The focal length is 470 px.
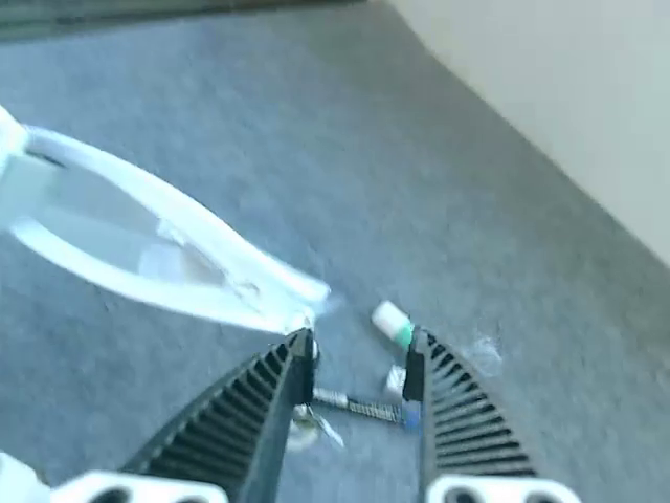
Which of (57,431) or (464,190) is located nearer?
(57,431)

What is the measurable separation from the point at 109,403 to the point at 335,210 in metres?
0.23

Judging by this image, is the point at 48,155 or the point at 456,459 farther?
the point at 48,155

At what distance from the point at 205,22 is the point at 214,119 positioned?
0.595 feet

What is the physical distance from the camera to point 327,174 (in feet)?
1.46

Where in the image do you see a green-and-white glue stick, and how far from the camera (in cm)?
(393,322), 33.9 cm

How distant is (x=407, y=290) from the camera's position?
14.89 inches

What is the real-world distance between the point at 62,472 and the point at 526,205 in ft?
1.39

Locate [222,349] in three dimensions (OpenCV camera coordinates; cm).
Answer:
(-8.6, 6.7, 32.4)

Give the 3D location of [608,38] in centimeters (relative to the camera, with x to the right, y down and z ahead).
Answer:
(22.9, -18.8, 41.5)

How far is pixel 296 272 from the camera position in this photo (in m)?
0.37

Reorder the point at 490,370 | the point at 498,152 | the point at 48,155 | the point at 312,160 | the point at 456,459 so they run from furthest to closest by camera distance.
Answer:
the point at 498,152 → the point at 312,160 → the point at 490,370 → the point at 48,155 → the point at 456,459

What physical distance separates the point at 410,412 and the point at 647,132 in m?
0.32

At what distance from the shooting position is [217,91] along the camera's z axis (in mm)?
492

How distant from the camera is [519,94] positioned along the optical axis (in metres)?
0.51

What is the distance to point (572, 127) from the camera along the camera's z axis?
0.47 meters

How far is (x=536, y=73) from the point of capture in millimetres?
487

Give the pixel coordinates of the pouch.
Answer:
(137, 253)

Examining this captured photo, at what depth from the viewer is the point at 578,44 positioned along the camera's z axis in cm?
44.0
